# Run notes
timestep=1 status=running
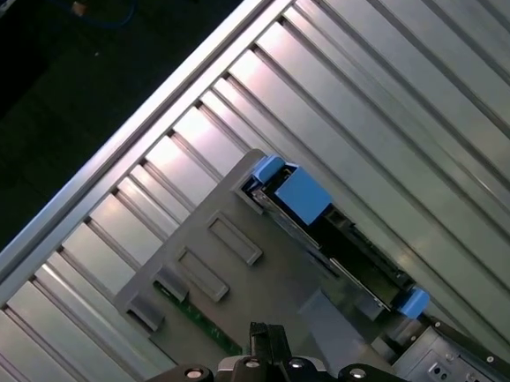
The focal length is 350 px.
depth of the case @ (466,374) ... 292 mm
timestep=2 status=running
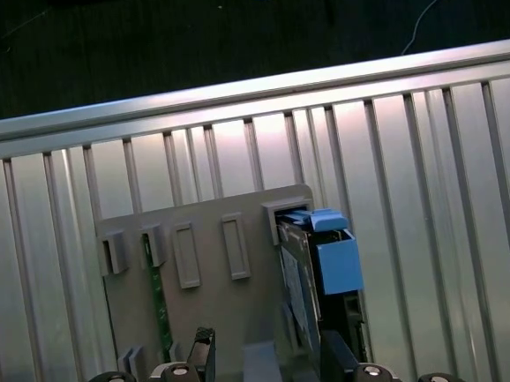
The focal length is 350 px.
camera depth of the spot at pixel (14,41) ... 1122 mm
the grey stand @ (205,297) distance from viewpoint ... 323 mm
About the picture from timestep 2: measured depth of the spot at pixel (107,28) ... 1130 mm
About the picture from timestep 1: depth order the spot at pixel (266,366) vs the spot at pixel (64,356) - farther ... the spot at pixel (64,356)
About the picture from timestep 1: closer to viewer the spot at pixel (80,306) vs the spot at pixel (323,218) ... the spot at pixel (323,218)
